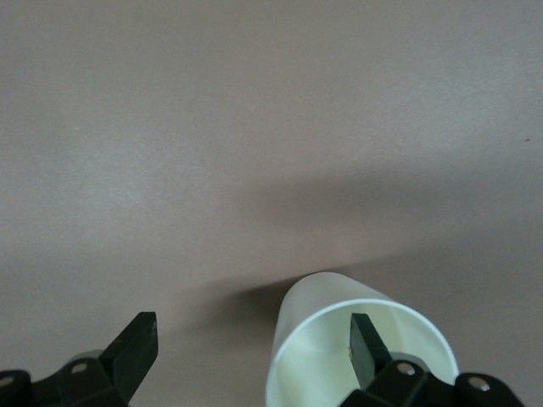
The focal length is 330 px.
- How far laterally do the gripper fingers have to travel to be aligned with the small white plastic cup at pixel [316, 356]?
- That's 38 millimeters to the right.
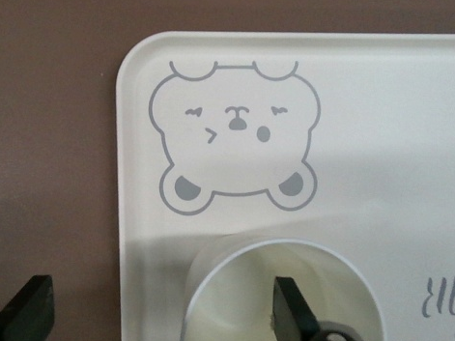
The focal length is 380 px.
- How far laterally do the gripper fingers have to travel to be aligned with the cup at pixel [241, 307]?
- That's 42 millimeters to the right.
